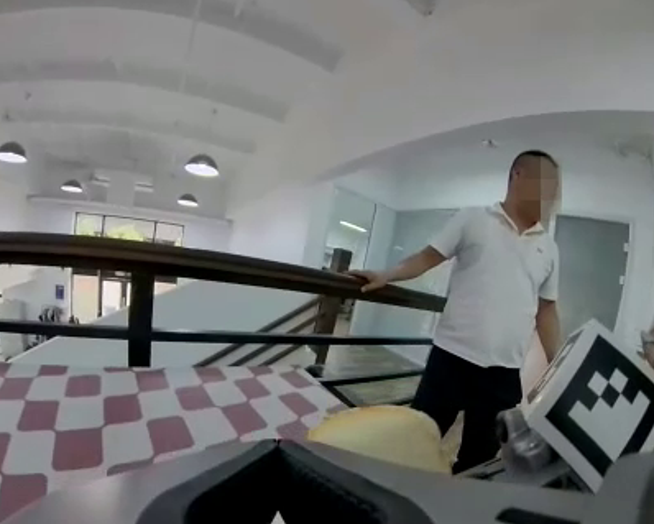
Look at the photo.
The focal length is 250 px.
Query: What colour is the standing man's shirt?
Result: White
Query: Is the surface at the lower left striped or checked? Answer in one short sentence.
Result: The surface is checked.
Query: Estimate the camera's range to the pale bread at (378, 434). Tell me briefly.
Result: The camera is 0.13 m from the pale bread at (378, 434).
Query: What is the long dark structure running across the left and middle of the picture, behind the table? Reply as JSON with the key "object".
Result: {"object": "railing"}
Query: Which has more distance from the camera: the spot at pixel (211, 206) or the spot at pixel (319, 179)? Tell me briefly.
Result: That's the spot at pixel (211, 206).
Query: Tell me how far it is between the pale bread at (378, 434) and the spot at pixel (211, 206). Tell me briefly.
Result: Roughly 6.45 m in a straight line.
